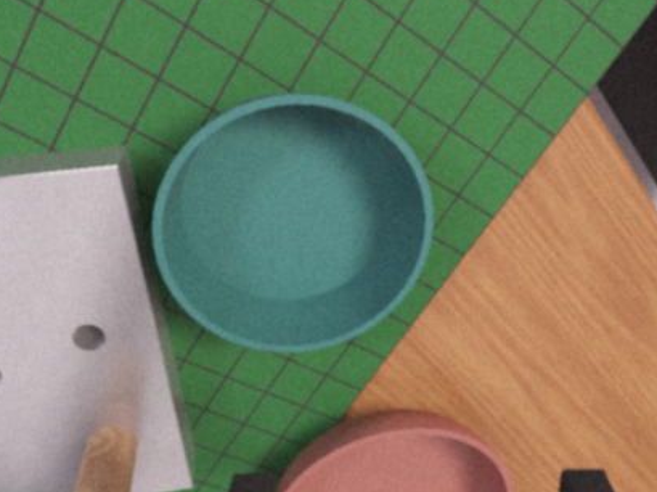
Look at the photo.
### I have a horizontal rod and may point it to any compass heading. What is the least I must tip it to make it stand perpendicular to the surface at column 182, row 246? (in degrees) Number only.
12

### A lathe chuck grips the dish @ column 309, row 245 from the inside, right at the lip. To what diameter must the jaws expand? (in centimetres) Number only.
9

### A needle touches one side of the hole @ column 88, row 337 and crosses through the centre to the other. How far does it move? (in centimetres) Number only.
1

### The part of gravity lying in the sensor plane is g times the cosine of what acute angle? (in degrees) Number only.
63

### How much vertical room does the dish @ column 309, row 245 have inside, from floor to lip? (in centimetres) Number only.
3

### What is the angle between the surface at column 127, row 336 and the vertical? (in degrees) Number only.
90

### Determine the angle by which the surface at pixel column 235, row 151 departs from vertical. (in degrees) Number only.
90

